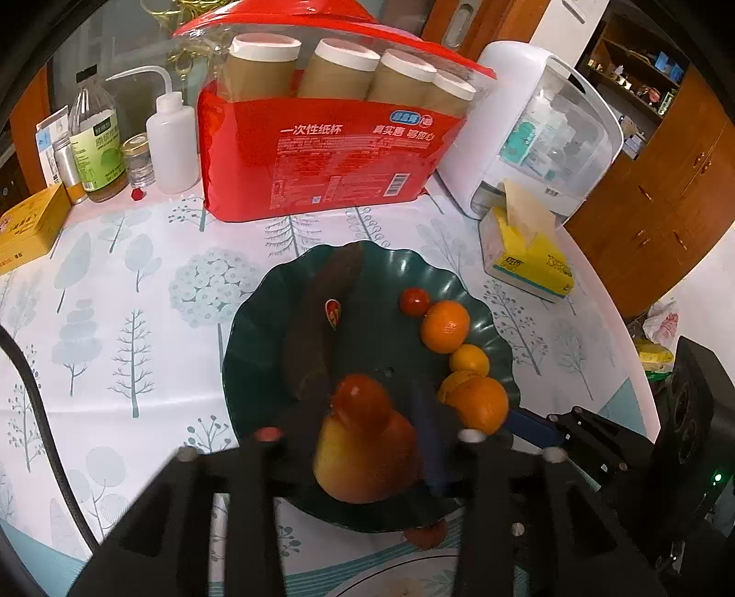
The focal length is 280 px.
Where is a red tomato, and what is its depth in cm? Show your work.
Pixel: (414, 301)
Opposite edges: (399, 301), (430, 301)
Size in pixels = 430 − 399 = 31 px
Real size ≈ 2.8 cm
Distance = focal length × real size / size in pixels = 280 × 2.8 / 31 = 25.3 cm
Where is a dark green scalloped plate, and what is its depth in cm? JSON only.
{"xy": [379, 340], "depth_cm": 23.5}
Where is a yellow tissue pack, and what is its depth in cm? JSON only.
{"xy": [522, 256], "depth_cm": 29.8}
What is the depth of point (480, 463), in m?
0.06
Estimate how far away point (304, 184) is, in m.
0.26
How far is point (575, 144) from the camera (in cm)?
30.6
